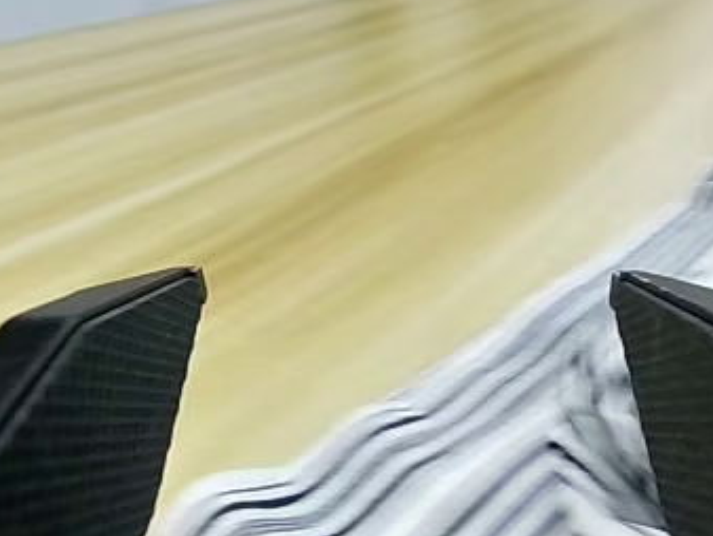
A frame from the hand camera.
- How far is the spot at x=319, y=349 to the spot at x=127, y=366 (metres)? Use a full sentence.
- The actual distance between the spot at x=319, y=349 and the spot at x=127, y=366 is close to 0.170 m.
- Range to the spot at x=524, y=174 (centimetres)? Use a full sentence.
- The camera is separated from the spot at x=524, y=174 by 37.0 cm.
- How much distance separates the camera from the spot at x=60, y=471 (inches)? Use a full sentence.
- In camera coordinates, the spot at x=60, y=471 has a depth of 2.6 in.
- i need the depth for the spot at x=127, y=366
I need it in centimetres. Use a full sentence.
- Looking through the camera, the spot at x=127, y=366 is about 8.0 cm away.
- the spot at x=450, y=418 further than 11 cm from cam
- Yes
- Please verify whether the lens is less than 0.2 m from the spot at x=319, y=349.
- No
